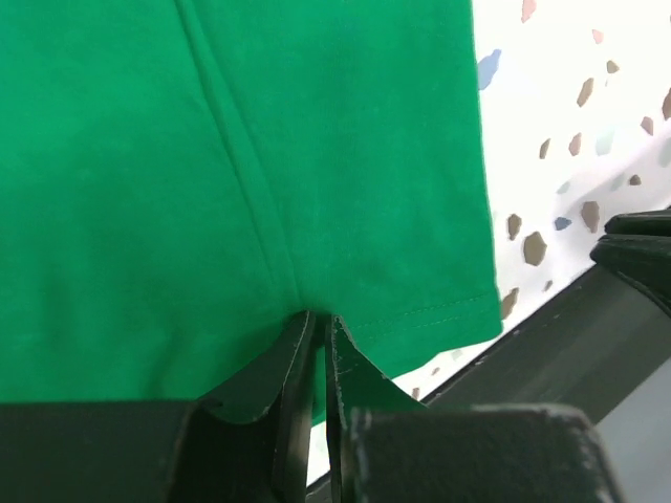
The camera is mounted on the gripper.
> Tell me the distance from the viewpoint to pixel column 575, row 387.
about 0.239m
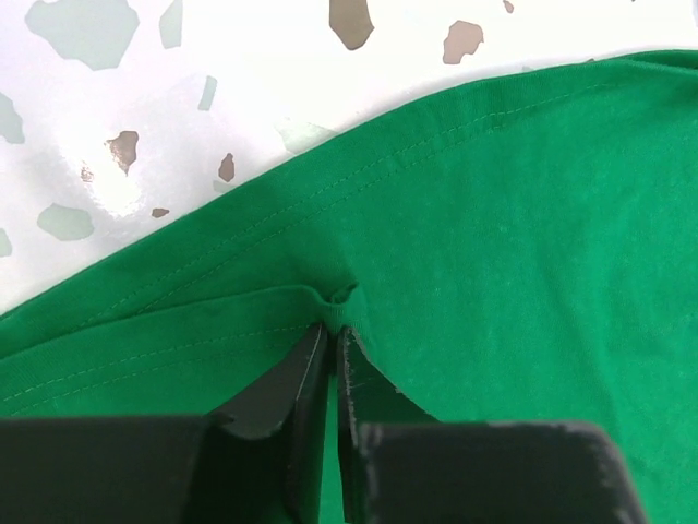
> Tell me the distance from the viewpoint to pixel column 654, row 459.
about 0.208m
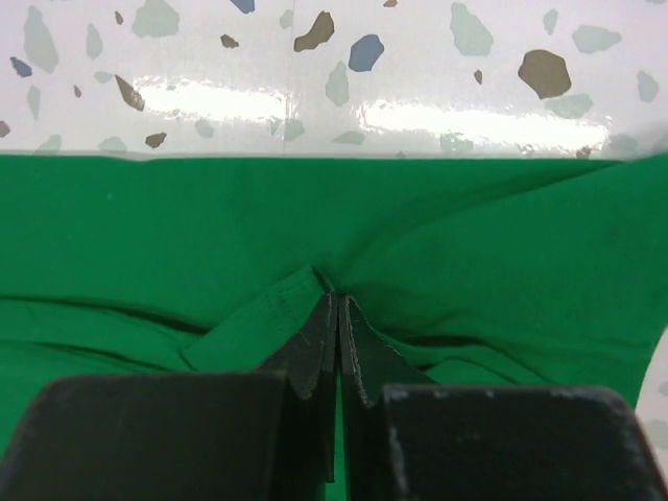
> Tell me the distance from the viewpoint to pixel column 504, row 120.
about 0.165m
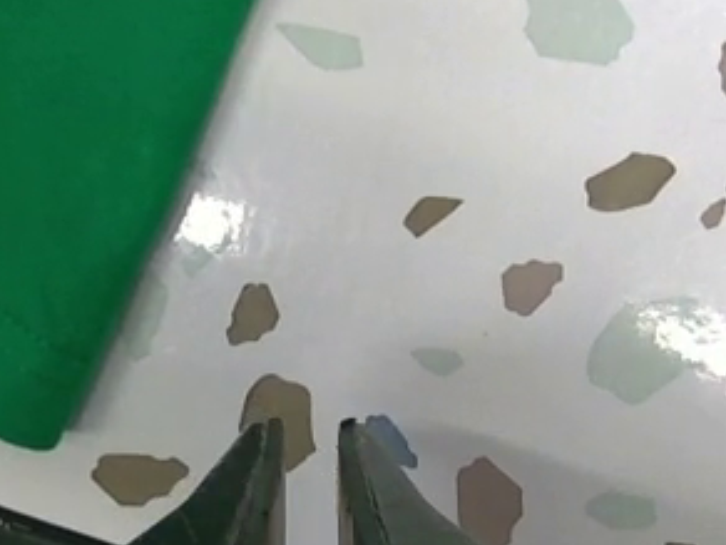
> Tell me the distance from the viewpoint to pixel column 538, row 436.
about 0.170m
